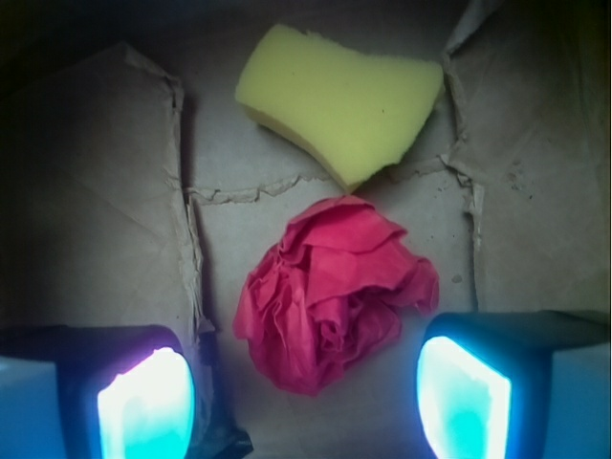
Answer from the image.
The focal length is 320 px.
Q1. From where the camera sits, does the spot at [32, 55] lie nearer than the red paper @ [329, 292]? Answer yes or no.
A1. No.

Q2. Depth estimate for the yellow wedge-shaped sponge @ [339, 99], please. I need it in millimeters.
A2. Around 89 mm.

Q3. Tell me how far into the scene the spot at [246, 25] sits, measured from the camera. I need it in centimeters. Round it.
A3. Looks like 12 cm.

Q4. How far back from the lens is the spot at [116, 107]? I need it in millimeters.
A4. Estimated at 119 mm.

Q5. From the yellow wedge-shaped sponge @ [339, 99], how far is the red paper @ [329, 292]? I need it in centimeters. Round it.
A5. Straight line: 5 cm.

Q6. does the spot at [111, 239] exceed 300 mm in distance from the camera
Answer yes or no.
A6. No.

